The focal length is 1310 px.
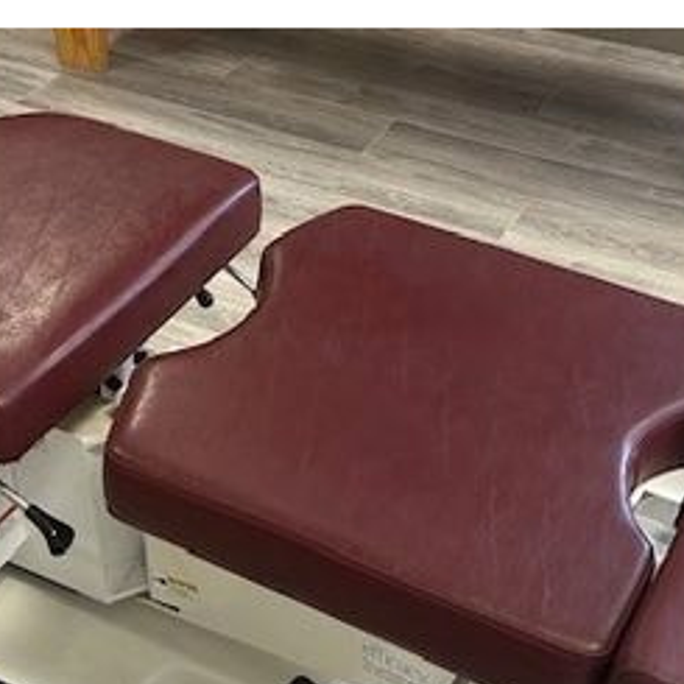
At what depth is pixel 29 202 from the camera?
1.19 metres

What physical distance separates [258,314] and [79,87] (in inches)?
63.5

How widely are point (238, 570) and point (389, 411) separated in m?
0.17

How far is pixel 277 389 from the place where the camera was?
1048mm

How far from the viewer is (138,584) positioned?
134cm

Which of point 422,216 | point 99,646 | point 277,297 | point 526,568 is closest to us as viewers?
point 526,568

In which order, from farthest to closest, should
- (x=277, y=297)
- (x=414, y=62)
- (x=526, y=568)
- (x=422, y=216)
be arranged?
1. (x=414, y=62)
2. (x=422, y=216)
3. (x=277, y=297)
4. (x=526, y=568)

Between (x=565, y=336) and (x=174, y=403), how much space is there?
33 centimetres

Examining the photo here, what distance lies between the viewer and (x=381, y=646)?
1.10 m

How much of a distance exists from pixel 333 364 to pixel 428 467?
0.13m

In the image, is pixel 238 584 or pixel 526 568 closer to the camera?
pixel 526 568

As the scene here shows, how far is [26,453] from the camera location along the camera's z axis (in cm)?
115

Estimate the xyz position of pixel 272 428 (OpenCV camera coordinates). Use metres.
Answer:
(-0.05, 0.07, 1.02)

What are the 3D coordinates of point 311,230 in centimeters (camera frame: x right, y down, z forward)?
(-3, -10, 122)

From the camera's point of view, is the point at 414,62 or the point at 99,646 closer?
the point at 99,646

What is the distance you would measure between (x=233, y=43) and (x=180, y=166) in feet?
5.11

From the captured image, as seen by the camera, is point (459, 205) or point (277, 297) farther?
point (459, 205)

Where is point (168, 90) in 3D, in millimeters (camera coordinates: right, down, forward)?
(-338, -488, 2596)

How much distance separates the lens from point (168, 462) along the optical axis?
100 centimetres

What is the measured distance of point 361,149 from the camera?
242 centimetres

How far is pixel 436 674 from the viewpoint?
3.58 feet

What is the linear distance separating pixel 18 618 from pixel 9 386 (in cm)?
51

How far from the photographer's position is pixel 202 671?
1374mm
